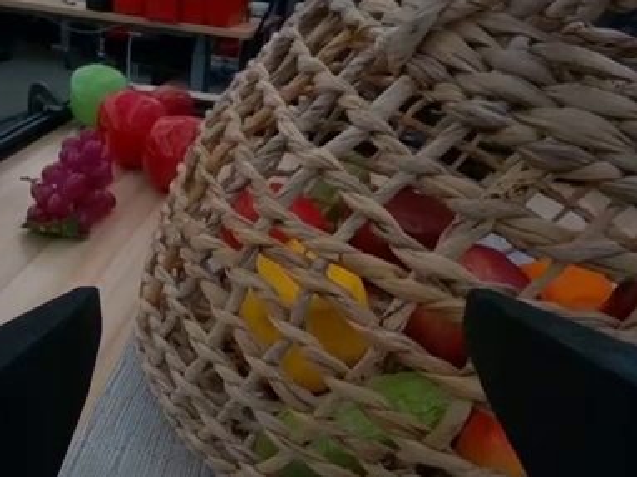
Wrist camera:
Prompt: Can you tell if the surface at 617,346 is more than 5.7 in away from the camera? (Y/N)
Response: N

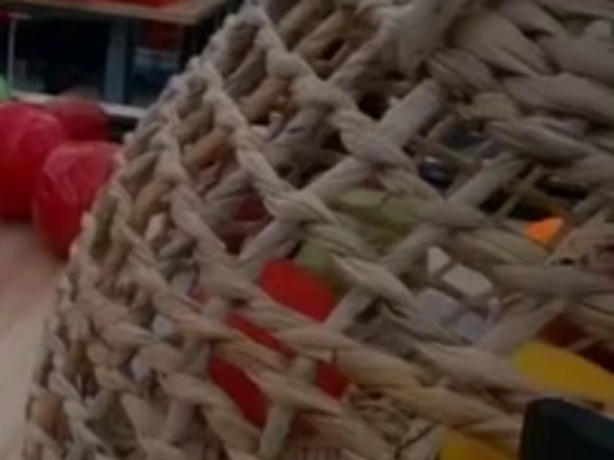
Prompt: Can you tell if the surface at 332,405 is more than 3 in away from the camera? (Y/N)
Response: Y

